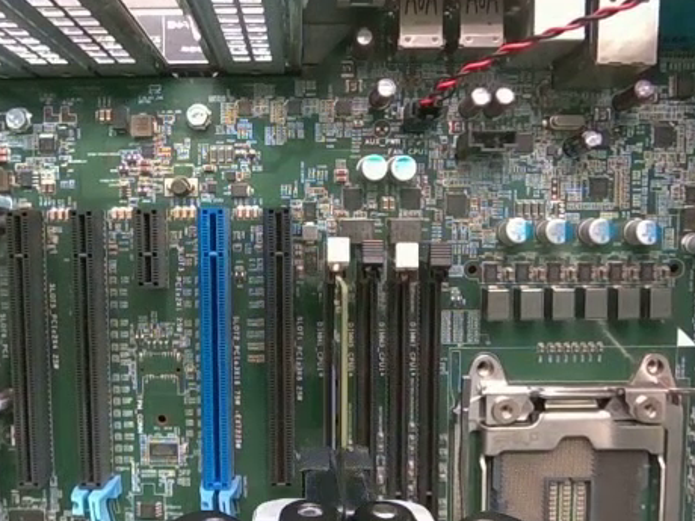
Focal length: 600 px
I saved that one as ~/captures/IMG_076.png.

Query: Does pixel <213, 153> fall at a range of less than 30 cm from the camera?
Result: yes
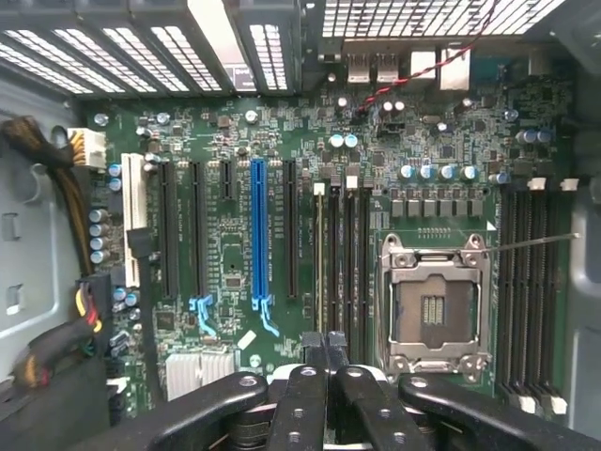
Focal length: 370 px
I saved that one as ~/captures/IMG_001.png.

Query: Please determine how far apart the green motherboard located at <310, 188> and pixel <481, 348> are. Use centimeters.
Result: approx. 16.2 cm
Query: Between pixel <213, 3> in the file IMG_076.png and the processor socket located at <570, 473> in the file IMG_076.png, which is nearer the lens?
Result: pixel <213, 3> in the file IMG_076.png
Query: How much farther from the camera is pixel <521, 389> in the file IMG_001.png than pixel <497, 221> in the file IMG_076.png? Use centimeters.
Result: 4.6 cm
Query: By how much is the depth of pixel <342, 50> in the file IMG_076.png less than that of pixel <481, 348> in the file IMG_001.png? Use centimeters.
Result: 5.9 cm
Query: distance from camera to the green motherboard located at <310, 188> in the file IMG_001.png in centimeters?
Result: approx. 25.1 cm
